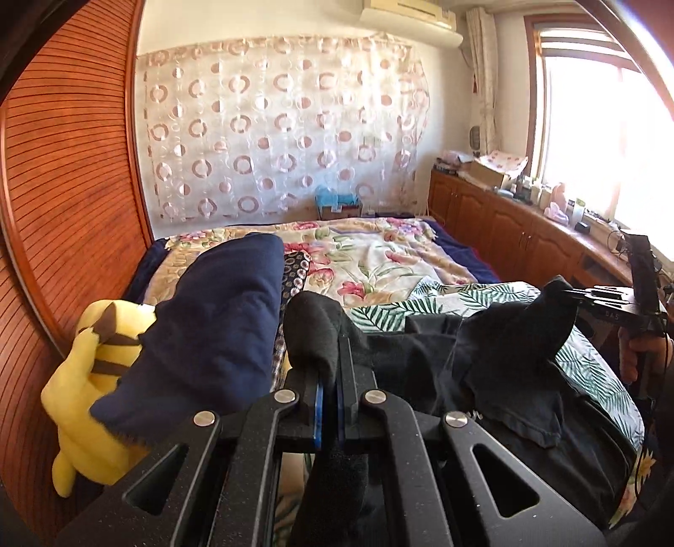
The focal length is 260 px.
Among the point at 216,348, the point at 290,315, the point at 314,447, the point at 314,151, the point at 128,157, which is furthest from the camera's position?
the point at 314,151

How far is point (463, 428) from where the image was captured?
0.188 feet

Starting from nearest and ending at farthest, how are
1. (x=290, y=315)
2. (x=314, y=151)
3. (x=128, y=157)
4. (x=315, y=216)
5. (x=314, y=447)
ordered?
1. (x=314, y=447)
2. (x=290, y=315)
3. (x=128, y=157)
4. (x=314, y=151)
5. (x=315, y=216)

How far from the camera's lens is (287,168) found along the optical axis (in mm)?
1763

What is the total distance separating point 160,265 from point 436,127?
2.177 meters

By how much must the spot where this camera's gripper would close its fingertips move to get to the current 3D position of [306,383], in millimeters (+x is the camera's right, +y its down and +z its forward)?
(-9, 2, -41)

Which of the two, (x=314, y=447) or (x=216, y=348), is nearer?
(x=314, y=447)

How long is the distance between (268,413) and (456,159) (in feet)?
7.195

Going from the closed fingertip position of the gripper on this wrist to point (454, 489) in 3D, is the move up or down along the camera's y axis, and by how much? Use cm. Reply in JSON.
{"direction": "down", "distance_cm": 1.7}

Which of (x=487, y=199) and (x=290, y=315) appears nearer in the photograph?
(x=290, y=315)

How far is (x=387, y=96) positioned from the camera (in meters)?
1.570

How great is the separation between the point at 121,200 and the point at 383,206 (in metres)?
1.837

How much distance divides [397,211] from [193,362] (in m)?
2.109

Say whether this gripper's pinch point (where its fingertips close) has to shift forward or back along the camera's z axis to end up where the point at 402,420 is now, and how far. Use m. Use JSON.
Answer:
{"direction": "back", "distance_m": 0.066}

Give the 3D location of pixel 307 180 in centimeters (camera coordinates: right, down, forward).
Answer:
(-17.2, -77.1, 185.2)

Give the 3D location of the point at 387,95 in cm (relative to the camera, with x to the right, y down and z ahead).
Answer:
(43.1, -142.1, 156.4)

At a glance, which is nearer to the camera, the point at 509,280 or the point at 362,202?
the point at 509,280

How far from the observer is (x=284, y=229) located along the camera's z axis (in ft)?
4.122

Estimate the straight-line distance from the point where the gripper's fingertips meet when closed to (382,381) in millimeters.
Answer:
39

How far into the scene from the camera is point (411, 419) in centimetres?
6.4

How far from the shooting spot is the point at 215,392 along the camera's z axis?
175 mm

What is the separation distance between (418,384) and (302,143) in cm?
190.2

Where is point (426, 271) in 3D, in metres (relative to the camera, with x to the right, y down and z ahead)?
(0.379, -0.047, 0.983)

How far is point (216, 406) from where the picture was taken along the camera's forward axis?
16.8 cm

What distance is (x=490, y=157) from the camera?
1.561 metres

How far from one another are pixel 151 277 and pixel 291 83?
155.9cm

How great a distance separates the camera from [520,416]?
4.75 inches
